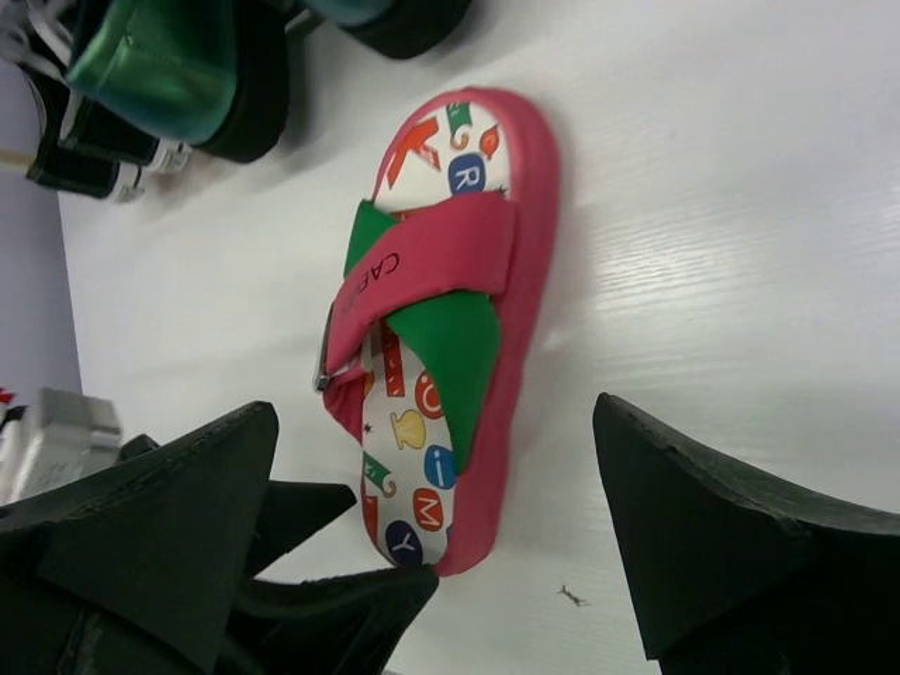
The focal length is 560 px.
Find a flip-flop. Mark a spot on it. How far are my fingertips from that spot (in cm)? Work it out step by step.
Where the fingertips would meet: pixel (433, 413), depth ≈ 14.9 cm
Flip-flop: pixel (432, 317), depth ≈ 23.3 cm
Ahead = object depth - fingertip depth = 23.3 - 14.9 = 8.4 cm
Right of the fingertips ≈ -0.3 cm
Down from the fingertips ≈ -2.9 cm
Total distance = √(ahead² + right² + down²) = √(8.4² + (-0.3)² + (-2.9)²) = 8.9 cm
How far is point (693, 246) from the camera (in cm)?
23.8
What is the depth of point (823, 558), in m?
0.06
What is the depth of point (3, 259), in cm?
60.6
